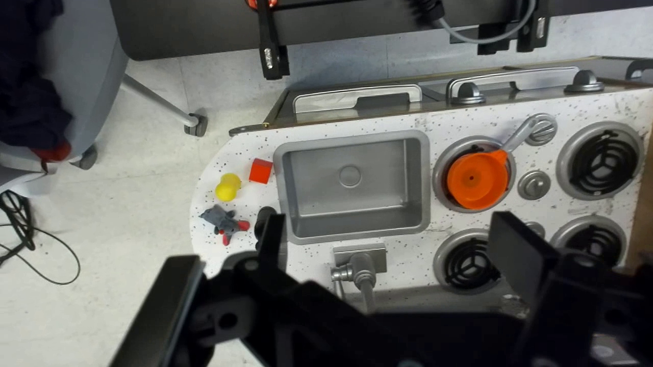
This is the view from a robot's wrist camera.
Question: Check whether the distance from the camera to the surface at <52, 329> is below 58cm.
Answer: No

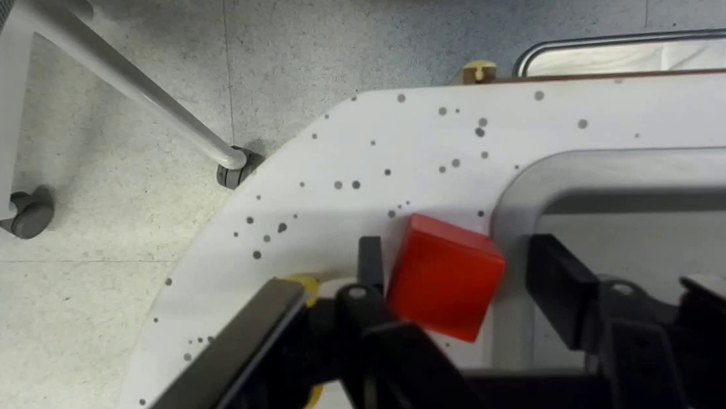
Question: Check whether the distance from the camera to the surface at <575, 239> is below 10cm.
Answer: No

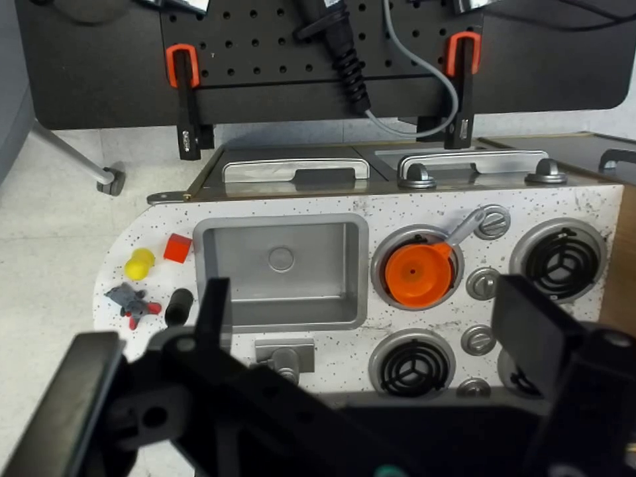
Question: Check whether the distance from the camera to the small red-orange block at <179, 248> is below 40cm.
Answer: No

